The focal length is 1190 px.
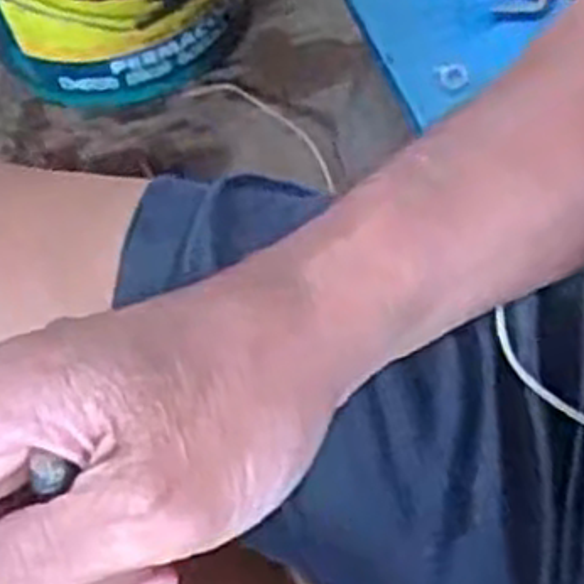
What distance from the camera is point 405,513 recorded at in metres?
0.451

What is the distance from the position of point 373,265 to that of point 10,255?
22.7 centimetres

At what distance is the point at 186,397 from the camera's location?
28.7cm

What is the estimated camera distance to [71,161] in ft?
3.476

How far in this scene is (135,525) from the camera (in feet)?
0.912

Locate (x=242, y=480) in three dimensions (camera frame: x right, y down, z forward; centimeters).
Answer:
(-1.2, 4.4, 28.8)

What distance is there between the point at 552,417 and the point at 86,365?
206 mm

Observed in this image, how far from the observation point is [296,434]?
29.6cm

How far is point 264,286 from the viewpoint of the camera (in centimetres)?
31.1

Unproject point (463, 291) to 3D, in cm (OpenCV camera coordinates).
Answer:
(4.8, -0.1, 34.4)

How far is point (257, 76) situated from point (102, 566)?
0.844m

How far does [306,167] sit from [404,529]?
0.652 metres

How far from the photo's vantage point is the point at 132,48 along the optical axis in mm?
979

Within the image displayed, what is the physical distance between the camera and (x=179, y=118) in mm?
1060

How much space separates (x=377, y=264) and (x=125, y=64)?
72.9 centimetres

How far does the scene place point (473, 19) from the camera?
71.1 centimetres

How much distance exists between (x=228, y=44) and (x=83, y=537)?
858 mm

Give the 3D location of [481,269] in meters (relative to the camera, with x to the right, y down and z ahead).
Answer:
(0.053, -0.007, 0.342)
